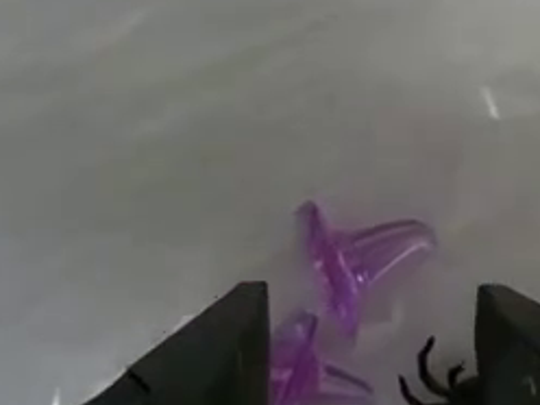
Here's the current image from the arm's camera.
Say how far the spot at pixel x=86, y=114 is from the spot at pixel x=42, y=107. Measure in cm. 0.7 cm
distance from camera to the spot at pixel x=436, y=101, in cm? 11.9 cm
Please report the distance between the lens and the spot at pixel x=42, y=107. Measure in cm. 12.2 cm
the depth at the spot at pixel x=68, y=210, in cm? 12.4 cm
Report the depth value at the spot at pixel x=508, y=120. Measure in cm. 11.9 cm
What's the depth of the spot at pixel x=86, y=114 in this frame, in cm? 12.1 cm
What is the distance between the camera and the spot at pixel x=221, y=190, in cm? 12.3 cm
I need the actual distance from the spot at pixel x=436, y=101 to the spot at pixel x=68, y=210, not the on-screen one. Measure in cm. 6.6 cm
